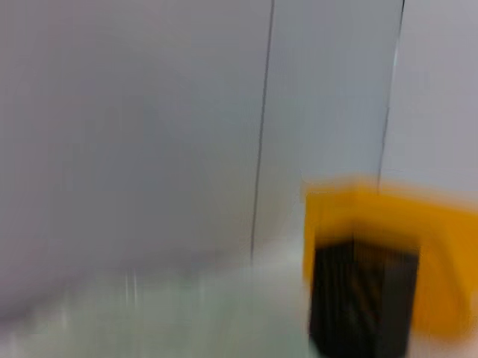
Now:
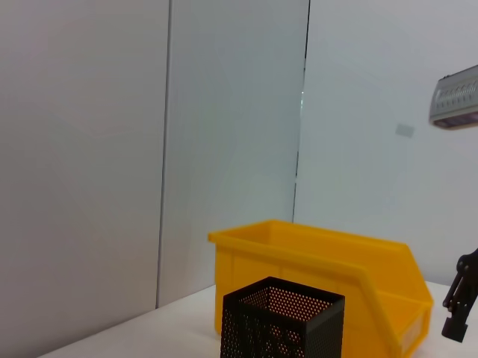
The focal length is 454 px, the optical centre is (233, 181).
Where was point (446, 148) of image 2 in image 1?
out of view
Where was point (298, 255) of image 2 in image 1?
[380, 216]
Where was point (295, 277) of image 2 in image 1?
[376, 235]
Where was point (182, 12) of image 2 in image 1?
out of view
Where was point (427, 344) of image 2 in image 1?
out of view
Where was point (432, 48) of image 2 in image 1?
out of view
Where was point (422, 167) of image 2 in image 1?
out of view
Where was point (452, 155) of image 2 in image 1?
out of view
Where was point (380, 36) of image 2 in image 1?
out of view
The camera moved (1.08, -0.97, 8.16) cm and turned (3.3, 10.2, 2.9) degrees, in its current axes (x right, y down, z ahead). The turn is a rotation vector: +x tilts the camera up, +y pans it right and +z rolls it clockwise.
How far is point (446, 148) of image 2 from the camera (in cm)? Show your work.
In image 1: out of view, so can't triangulate
Depth by eye ≈ 81.2 cm
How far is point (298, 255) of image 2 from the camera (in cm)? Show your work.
In image 1: (380, 216)
Lens distortion: small
Without the rotation = (380, 216) rotated by (-3.3, -10.2, -2.9) degrees = (297, 235)
Disparity in y = 235 − 255 = -20 px
Pixels from centre = 235 − 181 = 54 px
Depth = (focal length × move down − pixels from centre × move ahead) ÷ disparity = (454 × (-0.97) − 54 × 8.16) ÷ (-20) = (-440.38 − 440.64) ÷ (-20) = -881.02 ÷ (-20) = 44.1 cm
